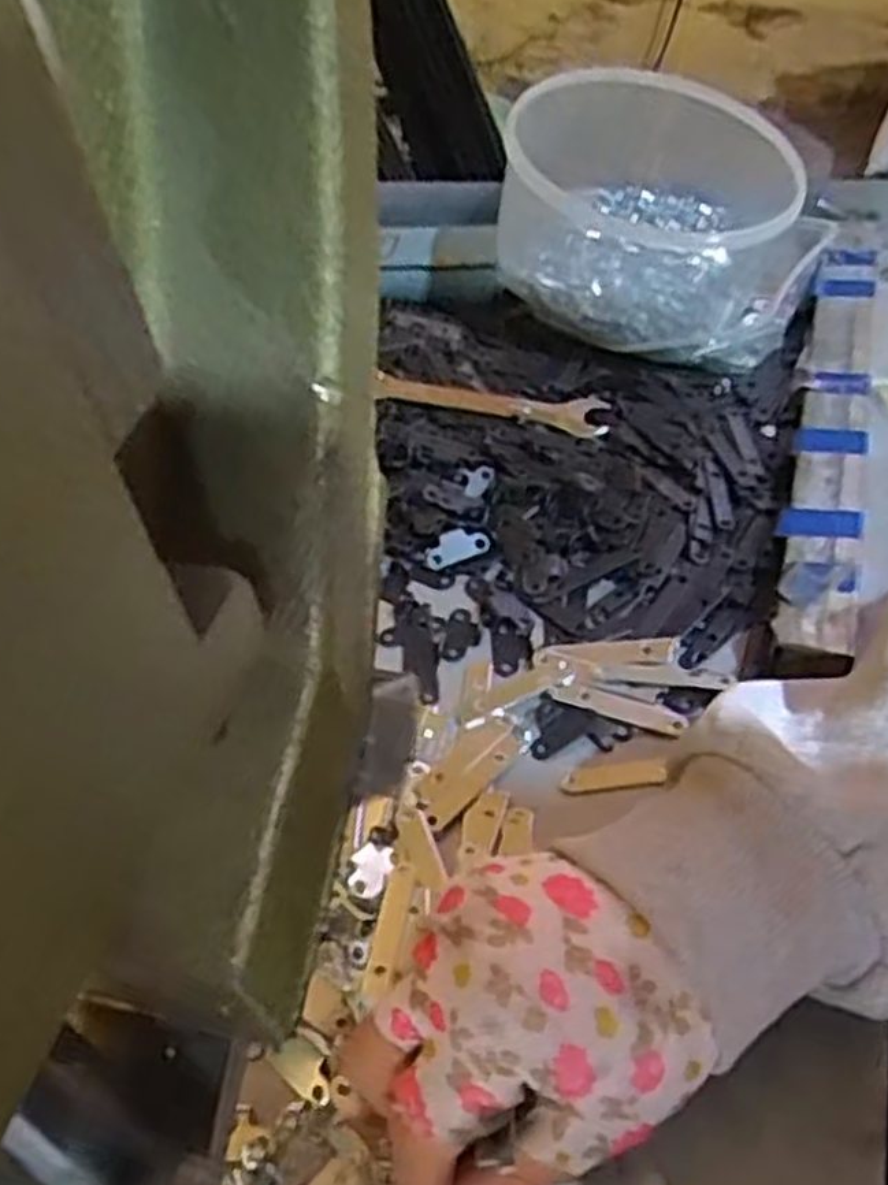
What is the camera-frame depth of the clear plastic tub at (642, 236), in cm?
55.5
